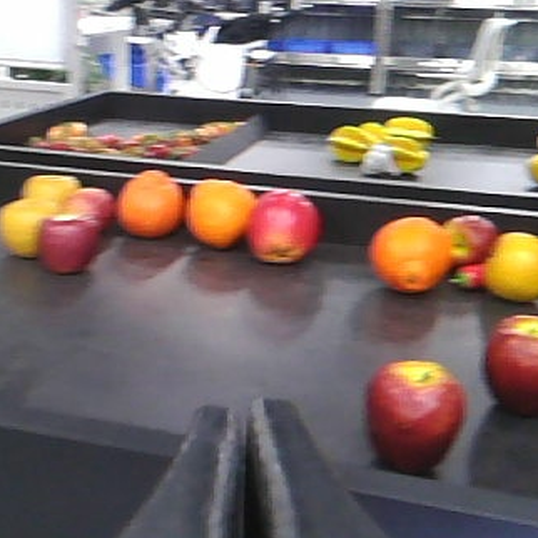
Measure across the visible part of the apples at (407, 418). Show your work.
Physical size ≈ 7.0 cm
Endpoints: (366, 418), (463, 418)
Apparent size = 463 - 366 = 97 px
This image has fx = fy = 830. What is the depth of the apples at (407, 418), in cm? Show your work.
Depth = focal length · physical size / apparent size = 830 · 7.0 / 97 = 59.9 cm
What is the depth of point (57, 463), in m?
0.549
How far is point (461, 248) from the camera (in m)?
1.054
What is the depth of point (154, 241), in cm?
117.5
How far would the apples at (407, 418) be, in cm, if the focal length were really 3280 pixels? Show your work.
Depth = focal length · physical size / apparent size = 3280 · 7.0 / 97 = 236.7 cm
